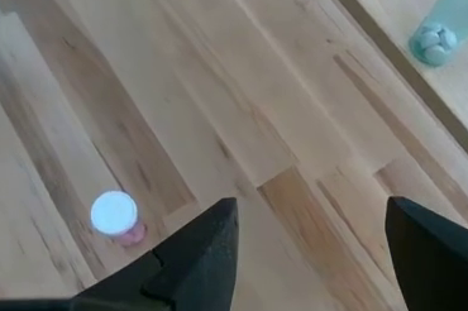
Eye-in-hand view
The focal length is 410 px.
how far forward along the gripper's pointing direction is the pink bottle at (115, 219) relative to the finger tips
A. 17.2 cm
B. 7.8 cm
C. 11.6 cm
C
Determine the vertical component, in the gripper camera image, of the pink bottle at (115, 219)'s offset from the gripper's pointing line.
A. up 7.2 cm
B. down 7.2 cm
B
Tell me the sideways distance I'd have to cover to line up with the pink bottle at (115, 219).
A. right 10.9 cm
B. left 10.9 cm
B
